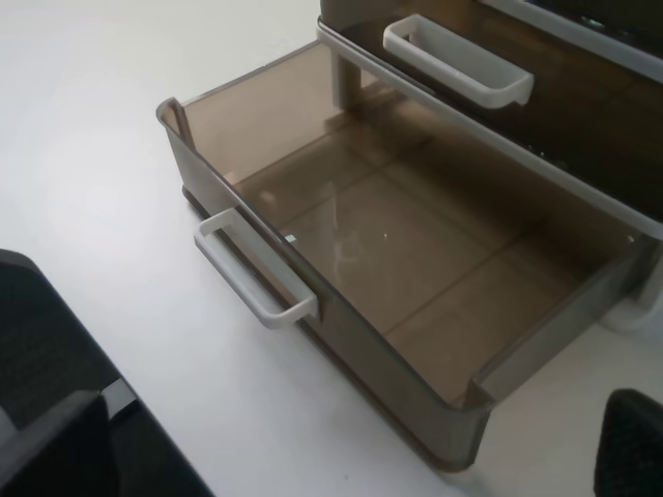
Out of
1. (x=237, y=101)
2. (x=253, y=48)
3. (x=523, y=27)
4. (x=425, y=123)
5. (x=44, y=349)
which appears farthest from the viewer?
(x=253, y=48)

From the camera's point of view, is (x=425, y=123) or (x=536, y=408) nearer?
(x=536, y=408)

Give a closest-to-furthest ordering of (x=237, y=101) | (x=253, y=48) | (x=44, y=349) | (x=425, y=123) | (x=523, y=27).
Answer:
(x=523, y=27) < (x=44, y=349) < (x=237, y=101) < (x=425, y=123) < (x=253, y=48)

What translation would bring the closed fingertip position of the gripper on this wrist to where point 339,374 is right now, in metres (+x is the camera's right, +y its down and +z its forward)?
(0.002, 0.051, 0.302)

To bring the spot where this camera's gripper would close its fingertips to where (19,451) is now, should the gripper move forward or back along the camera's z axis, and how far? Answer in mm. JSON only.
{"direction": "back", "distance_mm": 26}

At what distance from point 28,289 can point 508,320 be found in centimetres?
35.9

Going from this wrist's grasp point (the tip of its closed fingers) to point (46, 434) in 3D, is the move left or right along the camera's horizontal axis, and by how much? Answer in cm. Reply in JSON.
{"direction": "left", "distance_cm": 4.9}

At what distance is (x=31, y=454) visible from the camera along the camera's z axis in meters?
0.093

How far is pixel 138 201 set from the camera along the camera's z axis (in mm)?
539

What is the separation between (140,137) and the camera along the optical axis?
0.598 metres

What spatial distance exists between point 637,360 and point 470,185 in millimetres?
187

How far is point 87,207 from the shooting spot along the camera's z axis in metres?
0.537

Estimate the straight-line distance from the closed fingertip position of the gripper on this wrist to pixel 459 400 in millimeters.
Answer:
232

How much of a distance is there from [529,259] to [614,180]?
113mm

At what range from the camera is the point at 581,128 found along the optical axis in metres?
0.372

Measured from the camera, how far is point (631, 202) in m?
0.367

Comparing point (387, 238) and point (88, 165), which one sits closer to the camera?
point (387, 238)

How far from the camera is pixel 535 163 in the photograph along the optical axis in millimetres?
397

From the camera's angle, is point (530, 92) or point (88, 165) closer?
point (530, 92)

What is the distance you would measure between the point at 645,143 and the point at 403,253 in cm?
18.9

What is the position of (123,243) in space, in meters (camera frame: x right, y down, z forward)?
(-0.166, -0.007, 0.507)

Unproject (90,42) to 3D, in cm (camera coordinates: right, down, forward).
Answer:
(-27.0, -23.8, 71.4)

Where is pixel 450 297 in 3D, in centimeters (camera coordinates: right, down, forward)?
(8.8, 3.2, 45.2)

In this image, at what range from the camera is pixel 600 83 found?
348 mm

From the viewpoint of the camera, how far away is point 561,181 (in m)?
0.388

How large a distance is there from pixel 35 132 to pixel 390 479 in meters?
0.469

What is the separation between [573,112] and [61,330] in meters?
0.374
